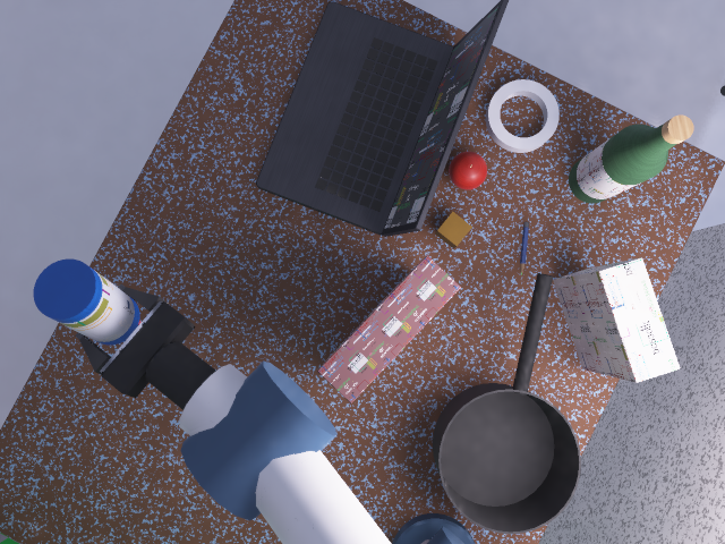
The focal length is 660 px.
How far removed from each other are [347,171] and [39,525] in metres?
0.738

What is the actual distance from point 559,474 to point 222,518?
0.523 meters

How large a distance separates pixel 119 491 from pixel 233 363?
26.8 centimetres

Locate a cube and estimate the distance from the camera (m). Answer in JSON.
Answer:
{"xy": [453, 230], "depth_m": 1.022}

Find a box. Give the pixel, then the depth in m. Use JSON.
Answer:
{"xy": [389, 329], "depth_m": 0.776}

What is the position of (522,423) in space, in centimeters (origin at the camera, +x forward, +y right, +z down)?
(103.7, 25.2, 23.8)

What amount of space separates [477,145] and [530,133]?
0.292 ft

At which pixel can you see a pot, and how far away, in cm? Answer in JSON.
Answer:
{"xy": [509, 445], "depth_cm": 103.5}

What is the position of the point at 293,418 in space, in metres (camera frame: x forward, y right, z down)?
(0.604, -0.063, 0.134)

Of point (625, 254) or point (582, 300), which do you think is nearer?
point (582, 300)

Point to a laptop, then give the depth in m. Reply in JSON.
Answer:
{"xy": [374, 119], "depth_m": 1.060}

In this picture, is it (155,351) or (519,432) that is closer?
(155,351)

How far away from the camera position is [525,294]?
1.054 m

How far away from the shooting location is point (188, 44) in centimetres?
172.9

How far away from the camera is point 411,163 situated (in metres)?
1.029

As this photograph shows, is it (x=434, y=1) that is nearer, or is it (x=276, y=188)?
(x=276, y=188)

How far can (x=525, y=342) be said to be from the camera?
3.042 ft

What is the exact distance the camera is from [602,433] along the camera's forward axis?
4.577ft

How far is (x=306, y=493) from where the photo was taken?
59.5 centimetres

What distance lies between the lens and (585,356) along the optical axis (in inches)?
39.85

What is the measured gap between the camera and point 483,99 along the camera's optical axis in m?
1.075
